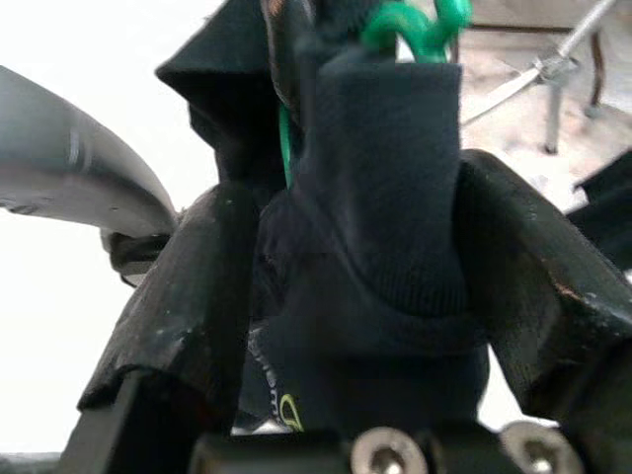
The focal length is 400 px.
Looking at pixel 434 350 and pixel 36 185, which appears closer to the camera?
pixel 434 350

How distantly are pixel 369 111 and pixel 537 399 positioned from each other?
0.058 metres

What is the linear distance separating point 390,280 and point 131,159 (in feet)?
1.043

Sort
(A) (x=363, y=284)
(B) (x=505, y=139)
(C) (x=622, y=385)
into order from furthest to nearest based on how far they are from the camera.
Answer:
(B) (x=505, y=139) → (A) (x=363, y=284) → (C) (x=622, y=385)

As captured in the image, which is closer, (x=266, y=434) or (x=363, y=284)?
(x=266, y=434)

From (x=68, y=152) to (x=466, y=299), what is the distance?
0.947 feet

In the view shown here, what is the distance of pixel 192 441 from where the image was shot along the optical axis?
0.074 meters

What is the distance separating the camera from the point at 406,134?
68 millimetres

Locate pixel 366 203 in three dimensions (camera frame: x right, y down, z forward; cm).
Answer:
(0.9, -0.5, 7.6)

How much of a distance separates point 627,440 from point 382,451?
0.044 m

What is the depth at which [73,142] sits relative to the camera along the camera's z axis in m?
0.275

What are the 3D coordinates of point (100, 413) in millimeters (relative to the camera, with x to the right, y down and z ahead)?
(-37, 31, 66)

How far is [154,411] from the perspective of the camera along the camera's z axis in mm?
67

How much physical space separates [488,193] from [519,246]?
0.041ft

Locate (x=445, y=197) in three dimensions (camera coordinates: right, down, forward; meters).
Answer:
(0.024, -0.006, 0.075)

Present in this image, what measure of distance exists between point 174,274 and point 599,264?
0.066m

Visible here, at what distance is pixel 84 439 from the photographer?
0.219 feet

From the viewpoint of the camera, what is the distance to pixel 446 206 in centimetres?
7.6

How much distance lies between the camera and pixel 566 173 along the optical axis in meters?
1.006

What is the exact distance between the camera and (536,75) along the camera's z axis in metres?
0.813

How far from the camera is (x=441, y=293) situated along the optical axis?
0.265 ft

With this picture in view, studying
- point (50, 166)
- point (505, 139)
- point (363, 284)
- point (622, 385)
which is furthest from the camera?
point (505, 139)

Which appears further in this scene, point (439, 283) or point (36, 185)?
point (36, 185)
